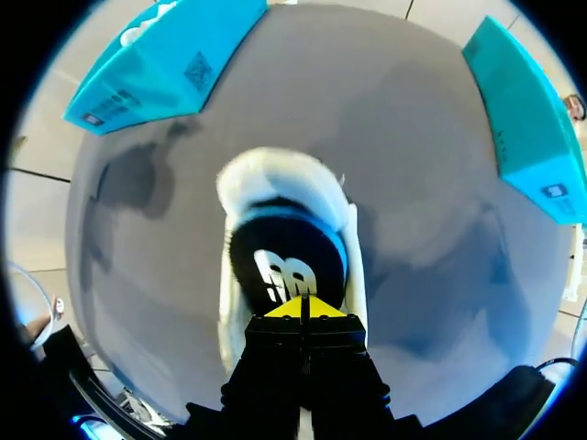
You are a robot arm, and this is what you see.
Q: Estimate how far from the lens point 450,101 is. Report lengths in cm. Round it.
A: Seen from the camera, point 450,101 lies at a depth of 17cm.
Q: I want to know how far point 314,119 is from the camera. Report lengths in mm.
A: Point 314,119 sits 177mm from the camera.
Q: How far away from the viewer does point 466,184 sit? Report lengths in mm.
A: Seen from the camera, point 466,184 lies at a depth of 165mm.
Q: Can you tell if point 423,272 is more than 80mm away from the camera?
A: Yes
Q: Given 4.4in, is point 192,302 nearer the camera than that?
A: No
